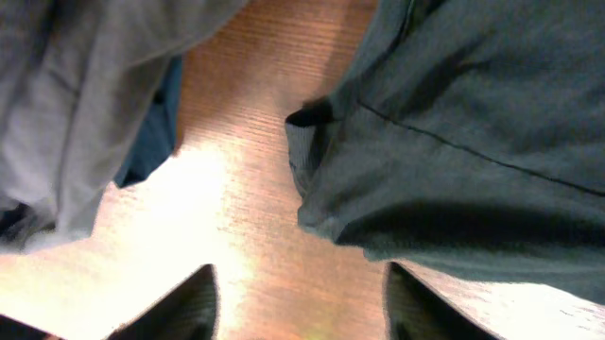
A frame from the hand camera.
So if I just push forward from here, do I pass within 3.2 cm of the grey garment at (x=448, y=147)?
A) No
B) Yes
A) No
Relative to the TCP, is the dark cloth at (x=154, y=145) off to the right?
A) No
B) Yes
A) No
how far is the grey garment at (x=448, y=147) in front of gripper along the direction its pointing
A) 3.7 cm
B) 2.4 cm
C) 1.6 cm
A) 3.7 cm
